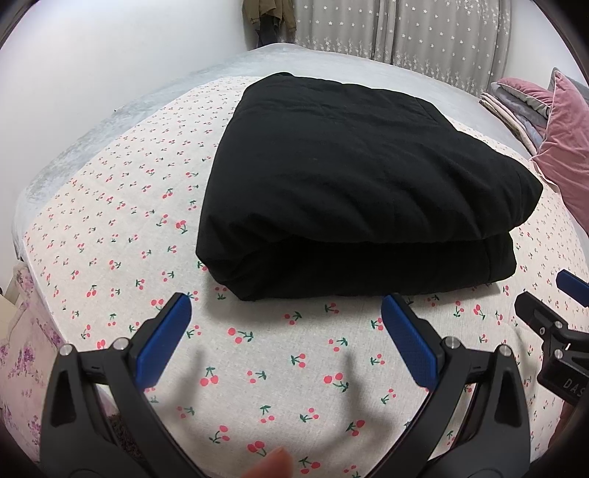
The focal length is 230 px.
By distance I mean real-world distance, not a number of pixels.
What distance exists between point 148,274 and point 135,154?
239 mm

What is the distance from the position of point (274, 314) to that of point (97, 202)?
278 millimetres

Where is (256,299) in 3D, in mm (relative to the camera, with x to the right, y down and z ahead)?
(-20, 44, 154)

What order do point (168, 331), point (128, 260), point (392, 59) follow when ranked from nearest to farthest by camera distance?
point (168, 331) < point (128, 260) < point (392, 59)

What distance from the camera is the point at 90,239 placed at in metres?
0.190

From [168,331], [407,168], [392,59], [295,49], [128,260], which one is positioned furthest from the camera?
[392,59]

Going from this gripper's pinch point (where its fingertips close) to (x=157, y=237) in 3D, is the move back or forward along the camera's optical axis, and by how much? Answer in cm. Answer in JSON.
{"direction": "forward", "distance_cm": 6.3}

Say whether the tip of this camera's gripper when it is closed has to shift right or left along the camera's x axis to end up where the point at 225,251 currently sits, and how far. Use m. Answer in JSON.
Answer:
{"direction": "left", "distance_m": 0.030}

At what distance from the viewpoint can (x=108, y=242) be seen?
0.189m

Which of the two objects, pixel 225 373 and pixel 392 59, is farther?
pixel 392 59

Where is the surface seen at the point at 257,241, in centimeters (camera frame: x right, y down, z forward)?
(-1.4, 0.2, 11.2)

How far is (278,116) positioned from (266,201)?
0.095m

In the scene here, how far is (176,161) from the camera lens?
10.62 inches

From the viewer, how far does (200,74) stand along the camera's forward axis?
0.621m

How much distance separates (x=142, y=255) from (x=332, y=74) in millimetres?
744

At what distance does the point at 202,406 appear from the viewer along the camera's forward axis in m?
0.110

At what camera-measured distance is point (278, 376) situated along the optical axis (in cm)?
12.6

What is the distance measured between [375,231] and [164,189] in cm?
23.1

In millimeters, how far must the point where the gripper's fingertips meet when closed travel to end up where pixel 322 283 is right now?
28

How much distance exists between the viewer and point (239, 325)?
14.8 cm

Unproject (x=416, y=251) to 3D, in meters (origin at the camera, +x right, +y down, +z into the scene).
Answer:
(0.088, 0.010, 0.134)

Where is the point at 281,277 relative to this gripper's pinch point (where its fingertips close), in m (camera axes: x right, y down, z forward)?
(-0.002, -0.009, 0.011)

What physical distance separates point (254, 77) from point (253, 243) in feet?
2.081

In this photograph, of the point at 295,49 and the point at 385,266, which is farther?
the point at 295,49

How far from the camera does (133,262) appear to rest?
17.6cm

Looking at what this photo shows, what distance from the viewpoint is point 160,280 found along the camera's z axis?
16.7cm

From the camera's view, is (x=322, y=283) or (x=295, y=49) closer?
(x=322, y=283)
